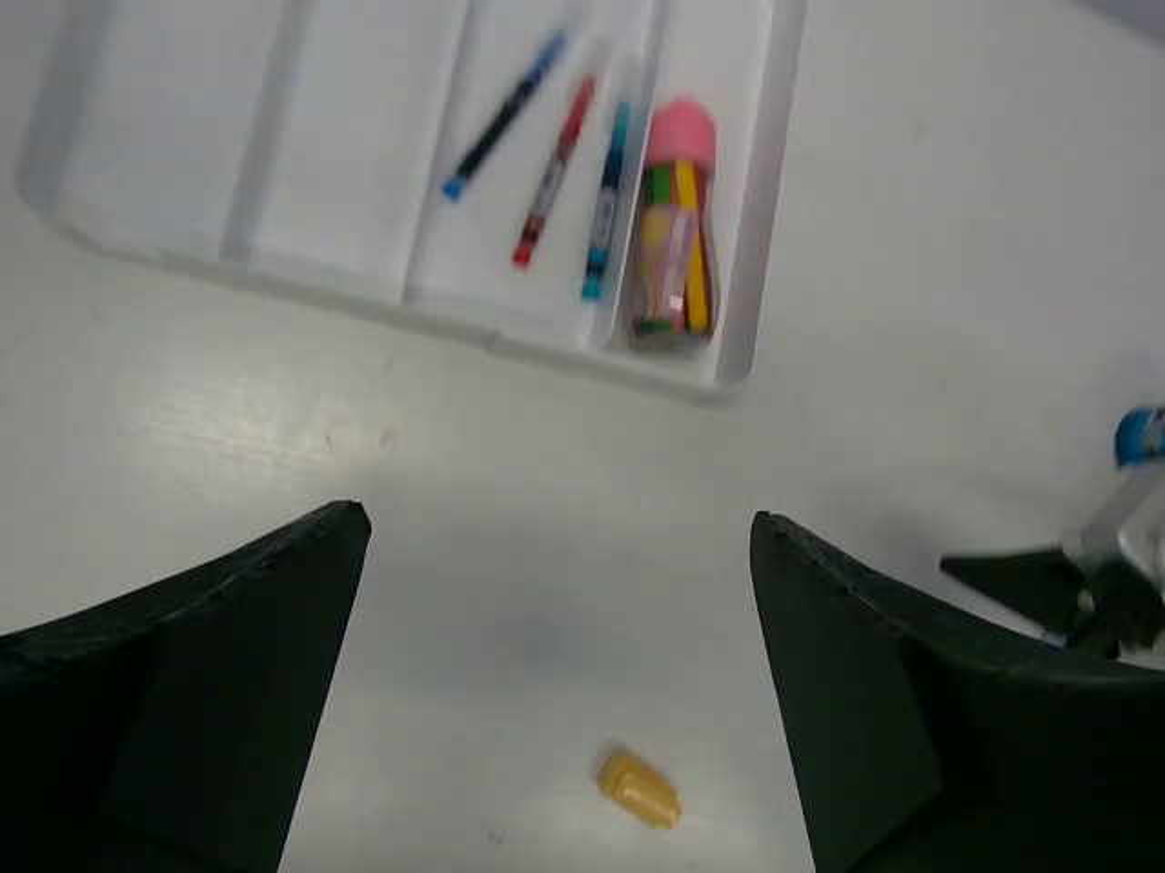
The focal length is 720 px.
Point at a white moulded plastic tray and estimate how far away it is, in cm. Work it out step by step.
Location: (257, 144)
Edges: (41, 96), (776, 202)
Size in pixels = √((776 − 41)² + (202 − 96)²) = 743 px
Actual size ≈ 38.8 cm
Depth = focal length × actual size / size in pixels = 720 × 38.8 / 743 = 37.6 cm
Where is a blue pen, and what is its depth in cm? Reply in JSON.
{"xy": [612, 171], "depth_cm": 40.5}
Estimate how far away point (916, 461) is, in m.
0.460
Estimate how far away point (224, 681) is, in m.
0.094
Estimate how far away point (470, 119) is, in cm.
38.6
